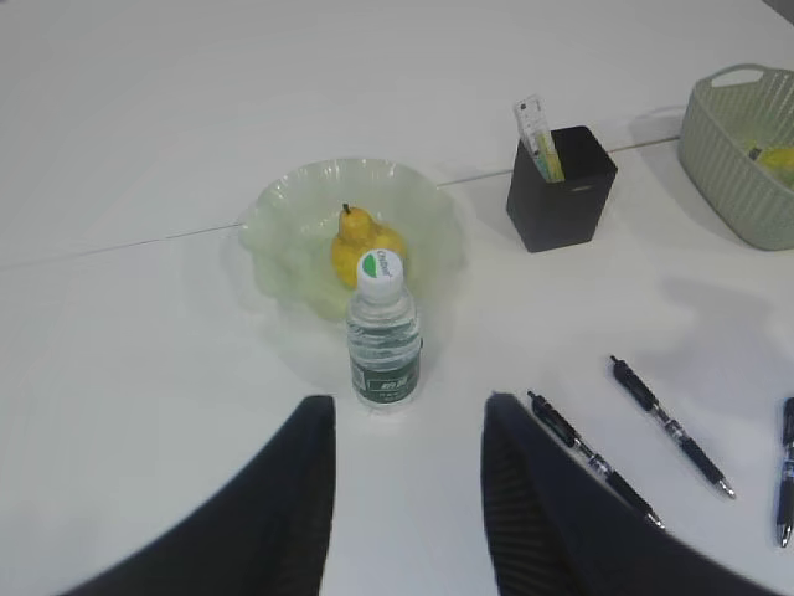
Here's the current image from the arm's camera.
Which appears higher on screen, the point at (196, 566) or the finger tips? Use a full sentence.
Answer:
In the 2D image, the finger tips appear higher than the point at (196, 566).
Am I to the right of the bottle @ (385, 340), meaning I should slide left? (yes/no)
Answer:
yes
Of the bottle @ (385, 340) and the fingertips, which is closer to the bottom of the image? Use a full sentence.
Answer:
The fingertips are nearer the bottom of the image than the bottle @ (385, 340).
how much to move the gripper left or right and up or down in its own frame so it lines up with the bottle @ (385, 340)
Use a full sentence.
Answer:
The in-plane displacement from the gripper axis to the bottle @ (385, 340) amounts to 1.3 centimetres to the left and 13.0 centimetres down.
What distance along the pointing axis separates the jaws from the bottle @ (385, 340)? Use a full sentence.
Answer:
The remaining forward travel before the fingers are even with the bottle @ (385, 340) is 29.8 centimetres.
